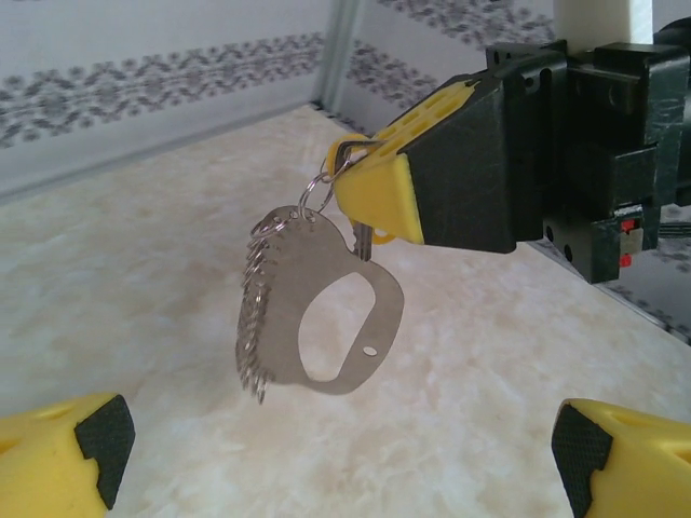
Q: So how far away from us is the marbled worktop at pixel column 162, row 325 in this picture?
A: around 37.3 cm
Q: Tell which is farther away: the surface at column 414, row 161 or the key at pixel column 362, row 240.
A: the key at pixel column 362, row 240
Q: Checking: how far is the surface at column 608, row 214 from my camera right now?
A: around 12.4 cm
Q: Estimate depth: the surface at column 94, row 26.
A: around 43.1 cm
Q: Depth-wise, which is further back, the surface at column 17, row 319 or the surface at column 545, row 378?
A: the surface at column 545, row 378
